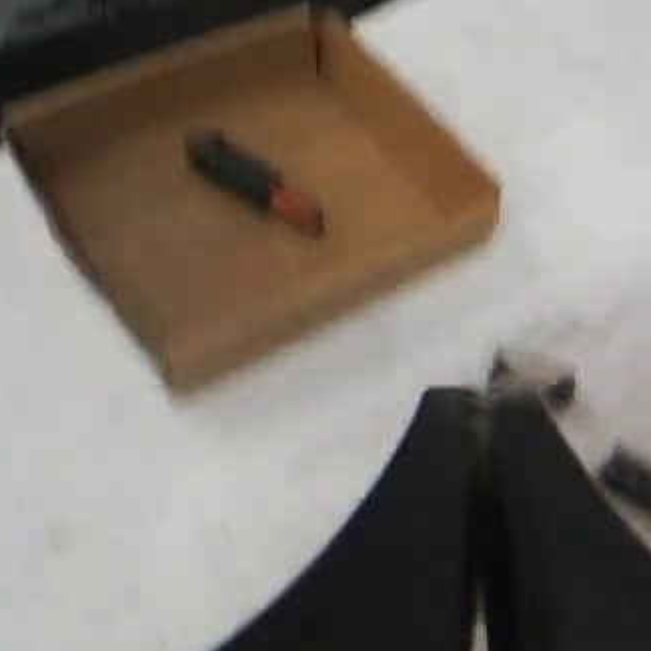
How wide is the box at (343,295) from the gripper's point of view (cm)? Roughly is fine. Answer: 16 cm.
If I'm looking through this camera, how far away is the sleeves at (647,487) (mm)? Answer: 369 mm.
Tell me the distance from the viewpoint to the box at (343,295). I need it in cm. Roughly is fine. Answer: 39 cm.
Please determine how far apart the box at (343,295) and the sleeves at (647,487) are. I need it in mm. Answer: 137 mm.
